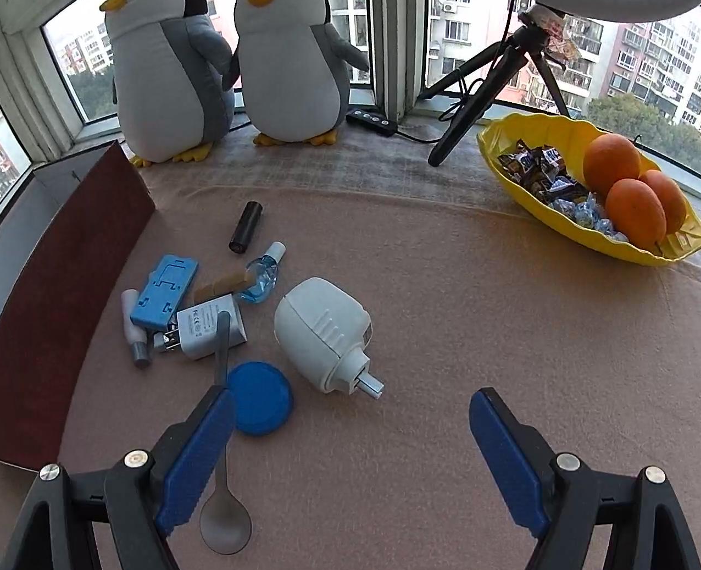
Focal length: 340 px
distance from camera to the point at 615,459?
16.6 cm
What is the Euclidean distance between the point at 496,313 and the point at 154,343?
27.6 cm
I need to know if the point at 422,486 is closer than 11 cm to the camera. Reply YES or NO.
NO
